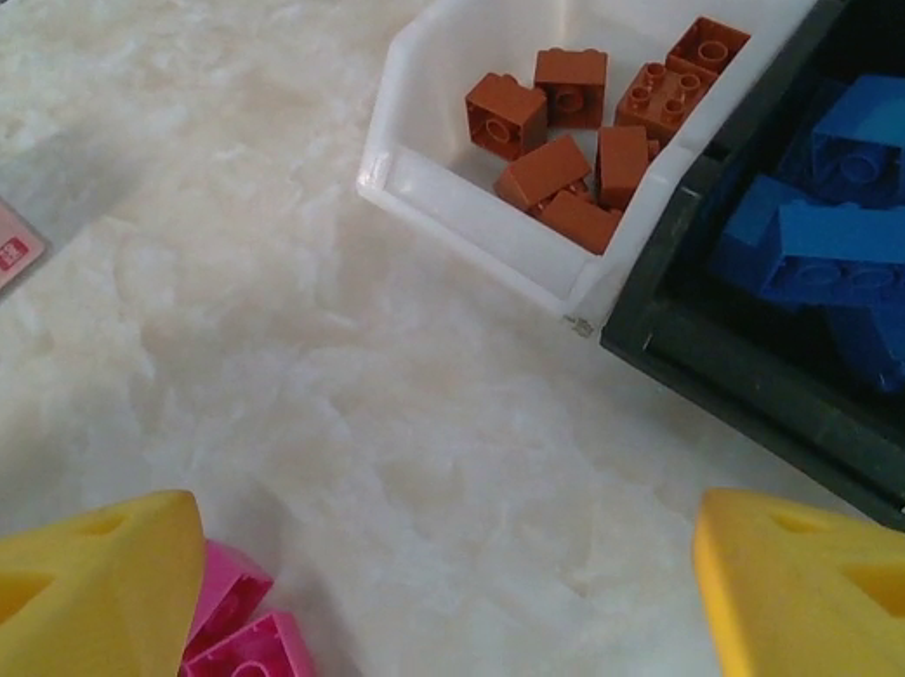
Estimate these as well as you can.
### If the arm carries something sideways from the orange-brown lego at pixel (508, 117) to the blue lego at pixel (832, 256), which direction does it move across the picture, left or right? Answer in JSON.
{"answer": "right"}

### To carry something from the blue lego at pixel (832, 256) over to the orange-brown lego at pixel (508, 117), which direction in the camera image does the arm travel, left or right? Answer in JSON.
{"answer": "left"}

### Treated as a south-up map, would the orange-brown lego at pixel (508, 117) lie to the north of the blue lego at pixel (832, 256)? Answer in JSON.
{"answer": "no"}

